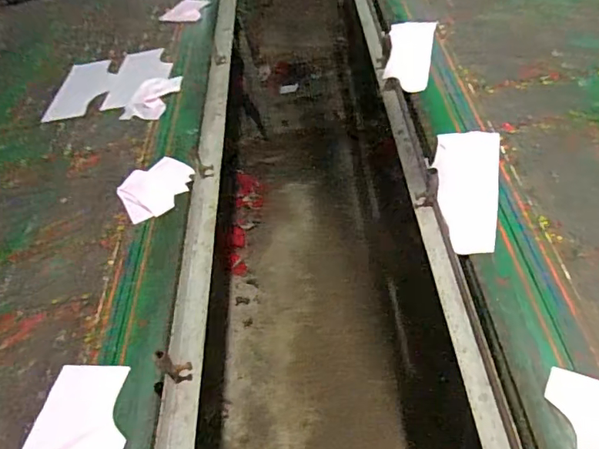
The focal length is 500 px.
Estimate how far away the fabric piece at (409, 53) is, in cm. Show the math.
Edge pixels: (416, 22), (406, 92)
True size ≈ 16.6 cm
Apparent size = sqrt((416 - 406)^2 + (92 - 22)^2) = 71 px
Distance from the camera = focal length * true size / apparent size = 500 * 16.6 / 71 = 116.9 cm
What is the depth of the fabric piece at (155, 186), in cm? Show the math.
Edge pixels: (123, 206), (193, 169)
True size ≈ 16.8 cm
Apparent size = sqrt((193 - 123)^2 + (206 - 169)^2) = 79 px
Distance from the camera = focal length * true size / apparent size = 500 * 16.8 / 79 = 106.3 cm
